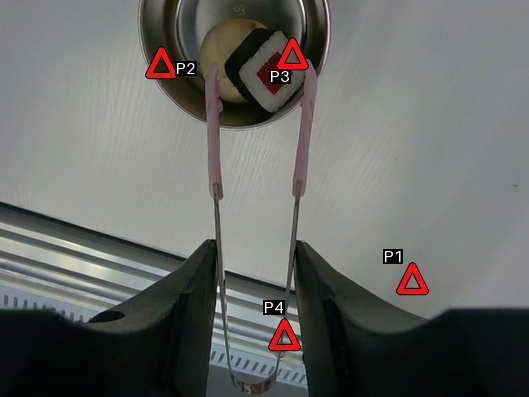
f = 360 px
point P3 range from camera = 23.2 centimetres
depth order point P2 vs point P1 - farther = point P1
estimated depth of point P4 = 42.3 centimetres
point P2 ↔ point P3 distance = 8.9 centimetres
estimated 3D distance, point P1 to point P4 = 16.0 centimetres
